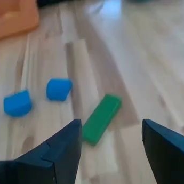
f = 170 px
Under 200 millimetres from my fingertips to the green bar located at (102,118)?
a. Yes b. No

a

